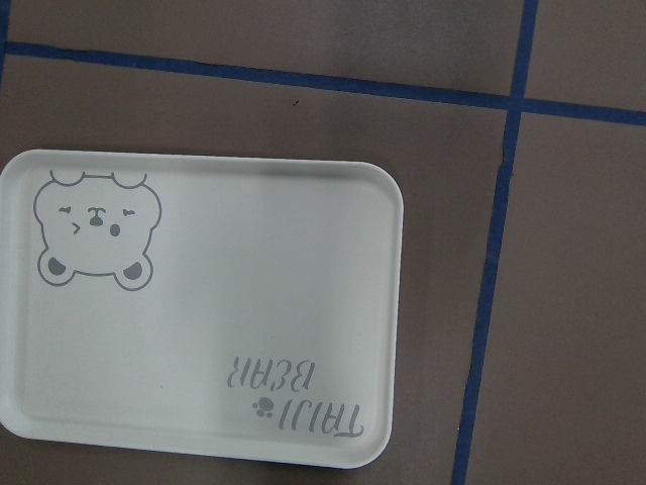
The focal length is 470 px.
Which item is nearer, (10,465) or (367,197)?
(367,197)

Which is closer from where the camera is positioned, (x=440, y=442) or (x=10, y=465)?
(x=440, y=442)

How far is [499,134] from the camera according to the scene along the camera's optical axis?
34.1 cm

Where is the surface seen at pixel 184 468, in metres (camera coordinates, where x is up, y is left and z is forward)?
(-0.176, 0.108, 0.361)

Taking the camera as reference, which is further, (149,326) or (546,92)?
(149,326)

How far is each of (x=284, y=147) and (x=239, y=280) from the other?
10.6 cm

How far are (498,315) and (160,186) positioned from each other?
271 millimetres

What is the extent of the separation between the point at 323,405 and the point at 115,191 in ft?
0.750

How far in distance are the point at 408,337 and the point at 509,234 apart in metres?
0.106

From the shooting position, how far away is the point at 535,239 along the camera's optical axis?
0.340m

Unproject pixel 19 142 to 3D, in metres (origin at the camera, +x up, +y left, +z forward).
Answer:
(0.077, 0.240, 0.367)

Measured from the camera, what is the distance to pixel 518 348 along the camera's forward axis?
34.2 cm

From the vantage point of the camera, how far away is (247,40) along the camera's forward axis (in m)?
0.353

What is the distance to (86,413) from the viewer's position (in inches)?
14.34

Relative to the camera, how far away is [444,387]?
346 mm

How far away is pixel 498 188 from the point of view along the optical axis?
34.1 cm

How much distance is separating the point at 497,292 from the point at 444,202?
7.6 cm

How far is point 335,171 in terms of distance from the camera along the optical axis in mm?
345

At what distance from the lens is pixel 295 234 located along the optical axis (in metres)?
0.351

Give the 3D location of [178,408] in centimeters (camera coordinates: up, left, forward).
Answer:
(-12.9, 11.2, 35.9)

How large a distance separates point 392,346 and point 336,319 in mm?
45
